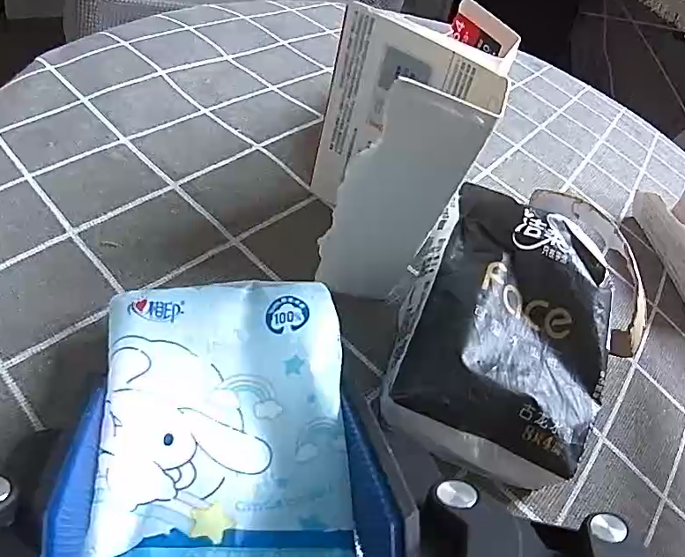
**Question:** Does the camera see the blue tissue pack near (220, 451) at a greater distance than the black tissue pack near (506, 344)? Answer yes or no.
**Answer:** no

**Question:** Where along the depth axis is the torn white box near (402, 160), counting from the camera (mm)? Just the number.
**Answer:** 122

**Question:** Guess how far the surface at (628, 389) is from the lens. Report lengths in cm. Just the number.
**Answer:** 17.1

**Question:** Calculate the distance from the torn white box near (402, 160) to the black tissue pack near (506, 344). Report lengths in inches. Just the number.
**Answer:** 2.1

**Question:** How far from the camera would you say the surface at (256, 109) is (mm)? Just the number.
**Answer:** 221

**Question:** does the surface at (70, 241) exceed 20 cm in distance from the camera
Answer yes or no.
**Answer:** no

